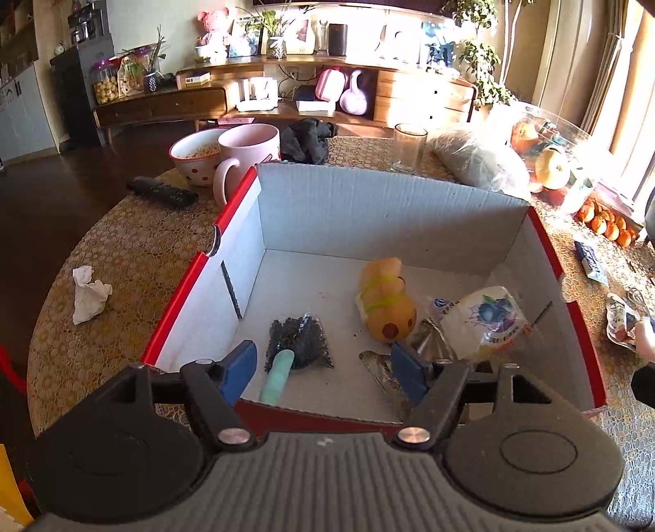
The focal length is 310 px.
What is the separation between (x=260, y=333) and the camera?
0.895 feet

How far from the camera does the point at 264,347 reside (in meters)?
0.263

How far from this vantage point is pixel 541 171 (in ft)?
1.320

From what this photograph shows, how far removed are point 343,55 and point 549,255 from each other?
5.674ft

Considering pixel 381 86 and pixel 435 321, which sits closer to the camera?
pixel 435 321

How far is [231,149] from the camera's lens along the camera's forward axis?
0.338 metres

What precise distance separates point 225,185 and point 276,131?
9.8cm

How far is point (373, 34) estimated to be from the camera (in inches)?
53.99

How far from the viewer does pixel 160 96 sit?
1.479 meters

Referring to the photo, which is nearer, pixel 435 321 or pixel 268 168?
pixel 435 321

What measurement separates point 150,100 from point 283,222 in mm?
1910

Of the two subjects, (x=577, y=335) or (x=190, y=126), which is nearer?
(x=577, y=335)

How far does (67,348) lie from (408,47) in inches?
77.12

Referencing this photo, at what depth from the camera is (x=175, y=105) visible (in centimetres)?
152.9

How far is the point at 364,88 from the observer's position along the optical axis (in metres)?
1.409

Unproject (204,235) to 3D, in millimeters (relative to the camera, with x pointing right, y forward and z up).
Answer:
(-152, 366, 48)

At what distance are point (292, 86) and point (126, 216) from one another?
1.646 m

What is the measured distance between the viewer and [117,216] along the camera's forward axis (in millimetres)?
398

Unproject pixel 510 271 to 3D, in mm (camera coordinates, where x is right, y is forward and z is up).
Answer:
(197, 283, 2)

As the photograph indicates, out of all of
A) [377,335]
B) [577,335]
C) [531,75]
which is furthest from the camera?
[531,75]

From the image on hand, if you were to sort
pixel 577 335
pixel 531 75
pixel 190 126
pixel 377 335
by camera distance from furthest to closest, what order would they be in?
pixel 190 126 → pixel 531 75 → pixel 377 335 → pixel 577 335

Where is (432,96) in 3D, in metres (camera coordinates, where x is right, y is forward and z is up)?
(0.547, 1.309, 0.898)

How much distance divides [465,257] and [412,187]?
0.346ft
